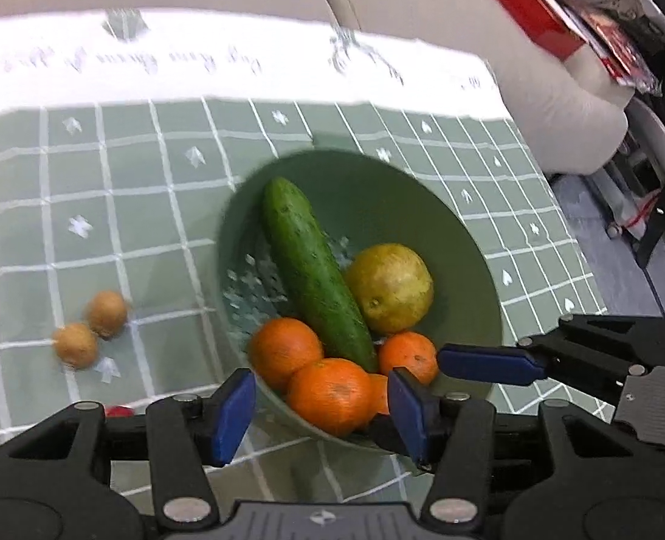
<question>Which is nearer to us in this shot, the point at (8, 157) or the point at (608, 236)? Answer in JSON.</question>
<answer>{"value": "point at (8, 157)"}</answer>
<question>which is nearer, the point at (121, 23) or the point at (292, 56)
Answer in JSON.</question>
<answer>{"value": "point at (121, 23)"}</answer>
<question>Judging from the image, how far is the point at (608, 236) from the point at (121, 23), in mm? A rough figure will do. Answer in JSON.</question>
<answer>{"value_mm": 1684}</answer>
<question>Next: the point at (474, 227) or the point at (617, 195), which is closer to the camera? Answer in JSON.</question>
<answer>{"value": "point at (474, 227)"}</answer>
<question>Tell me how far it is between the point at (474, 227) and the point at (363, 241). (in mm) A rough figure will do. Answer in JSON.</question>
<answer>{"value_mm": 166}</answer>
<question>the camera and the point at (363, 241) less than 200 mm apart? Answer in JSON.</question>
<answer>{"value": false}</answer>
